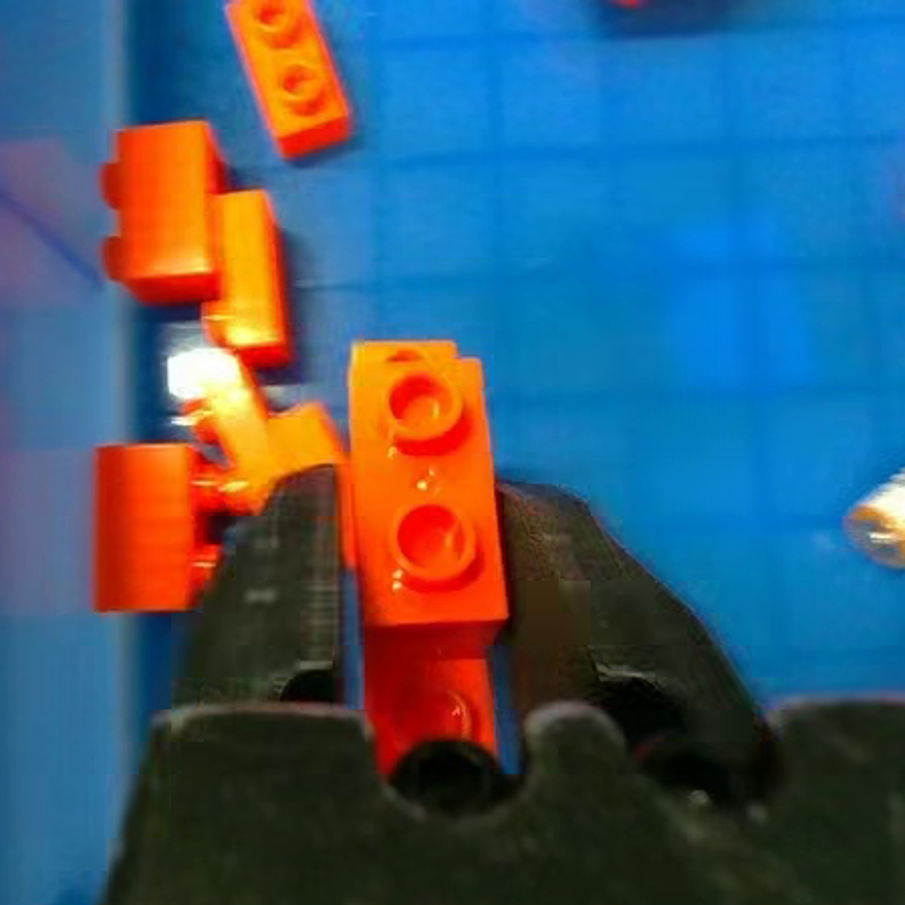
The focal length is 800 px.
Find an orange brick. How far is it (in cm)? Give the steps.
Location: (295, 81)
Edge pixels: (253, 83), (329, 56)
Size in the image = √((329 - 253)² + (83 - 56)²) = 81 px
Real size ≈ 1.6 cm
Distance = focal length × real size / size in the image = 800 × 1.6 / 81 = 15.8 cm
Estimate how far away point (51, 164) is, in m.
0.125
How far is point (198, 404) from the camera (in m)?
0.138
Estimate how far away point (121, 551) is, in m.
0.128
